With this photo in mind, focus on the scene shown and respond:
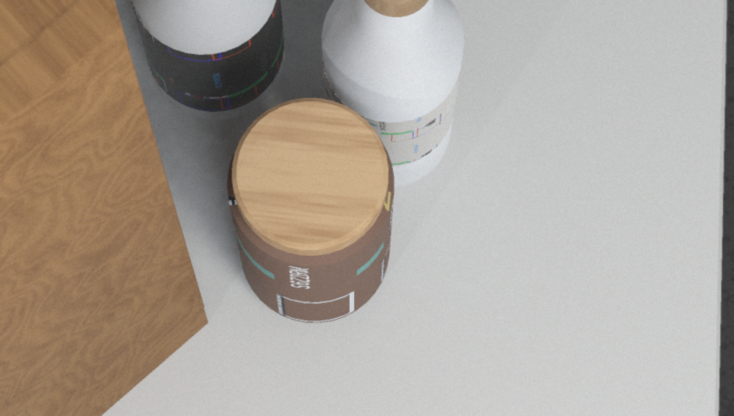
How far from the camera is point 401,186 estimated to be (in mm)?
1168

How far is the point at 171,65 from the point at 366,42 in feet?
0.430

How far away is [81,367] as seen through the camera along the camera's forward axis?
102.9cm

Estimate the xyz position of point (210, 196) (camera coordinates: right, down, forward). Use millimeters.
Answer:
(-74, -6, 1166)

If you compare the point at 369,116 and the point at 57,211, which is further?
the point at 369,116

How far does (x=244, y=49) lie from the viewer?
1.082 meters

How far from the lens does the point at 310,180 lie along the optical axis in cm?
101.2

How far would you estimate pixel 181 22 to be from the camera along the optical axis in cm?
104.7

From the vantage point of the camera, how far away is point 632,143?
1.174 m

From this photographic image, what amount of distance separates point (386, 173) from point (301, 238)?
0.044 meters

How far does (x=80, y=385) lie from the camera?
1.056 m

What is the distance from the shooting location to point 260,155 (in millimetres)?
1014

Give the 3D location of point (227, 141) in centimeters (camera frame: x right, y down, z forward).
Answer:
(-6.6, -3.1, 117.3)

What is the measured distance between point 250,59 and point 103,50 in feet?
1.264

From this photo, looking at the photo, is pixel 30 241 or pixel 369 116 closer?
pixel 30 241

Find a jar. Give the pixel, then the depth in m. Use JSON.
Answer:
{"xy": [312, 209], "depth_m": 1.009}

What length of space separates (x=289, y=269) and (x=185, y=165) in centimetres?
15.0

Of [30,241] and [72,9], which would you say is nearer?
[72,9]
